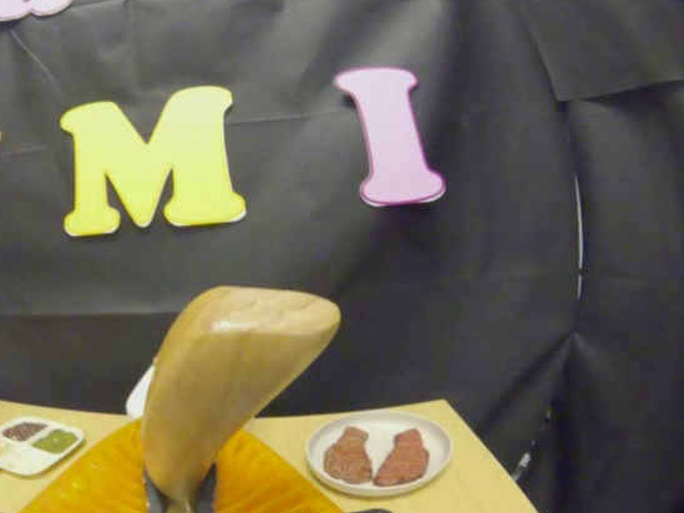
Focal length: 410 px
For this image, determine the depth of the point at (346, 365). No need to be exact. 75 centimeters.
How far is the point at (34, 417) from me, looking through this camera? No need to be exact. 49 centimeters.
Work out how far the point at (398, 283) is from the point at (429, 137). No need to be exact. 32 centimeters.
Compute the norm of the vector from the point at (307, 418) to the point at (346, 365). No need to be exact. 15 centimeters.
Distance from the point at (38, 120) to the point at (34, 417)? No need to be exact. 69 centimeters.
